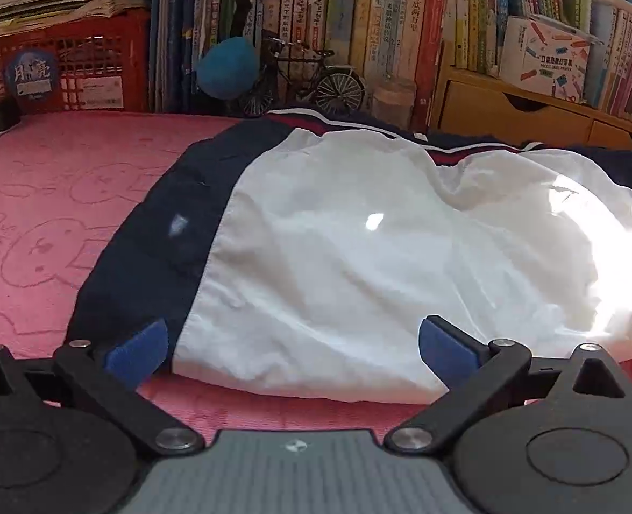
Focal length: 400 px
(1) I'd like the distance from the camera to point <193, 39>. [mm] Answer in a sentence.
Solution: From the look of it, point <193, 39> is 407 millimeters from the camera.
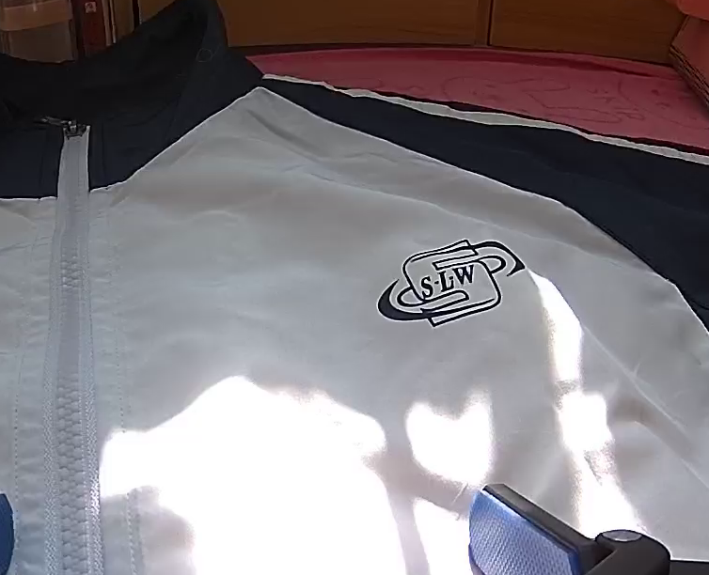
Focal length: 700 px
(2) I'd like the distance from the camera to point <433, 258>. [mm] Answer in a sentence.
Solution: From the look of it, point <433, 258> is 202 millimeters from the camera.
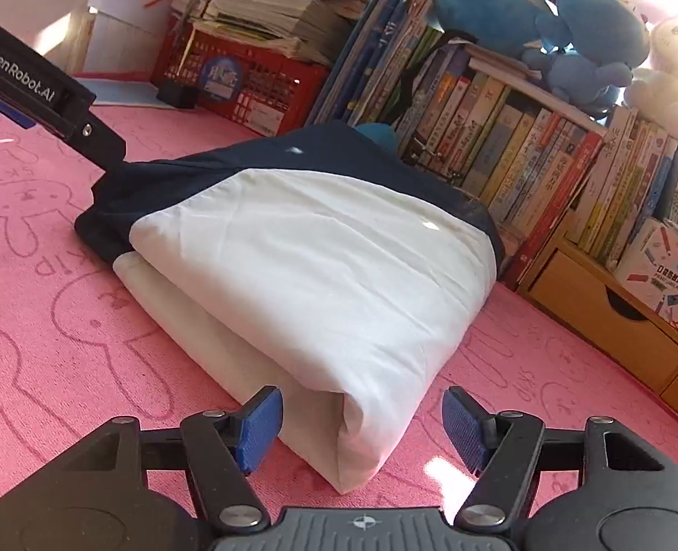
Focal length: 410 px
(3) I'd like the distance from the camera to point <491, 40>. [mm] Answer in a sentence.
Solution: From the look of it, point <491, 40> is 453 millimeters from the camera.
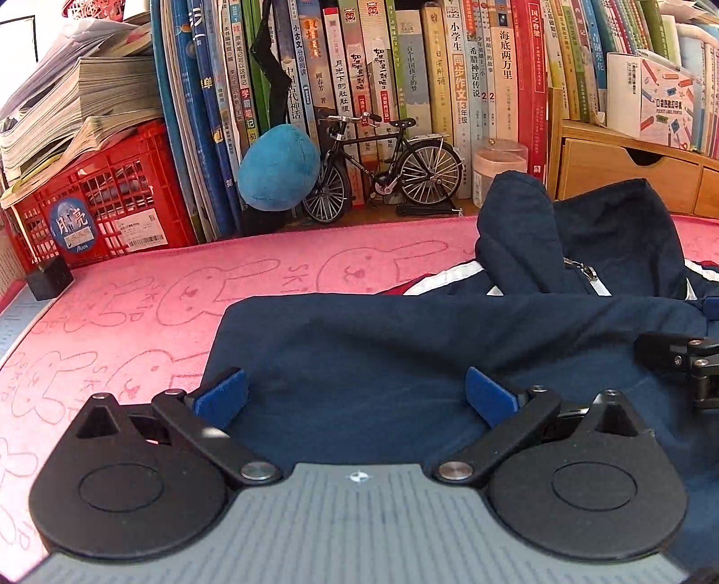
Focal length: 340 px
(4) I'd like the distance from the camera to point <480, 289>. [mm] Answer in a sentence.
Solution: From the look of it, point <480, 289> is 163 millimeters from the camera.
